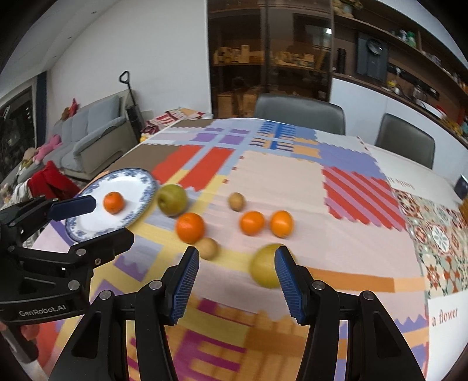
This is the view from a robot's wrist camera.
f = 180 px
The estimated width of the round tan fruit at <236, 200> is 2.8 centimeters.
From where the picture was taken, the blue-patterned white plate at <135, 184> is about 33.0 centimeters away.
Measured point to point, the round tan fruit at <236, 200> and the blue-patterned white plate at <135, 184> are 22.0 centimeters apart.
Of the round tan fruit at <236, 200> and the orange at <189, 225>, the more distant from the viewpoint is the round tan fruit.
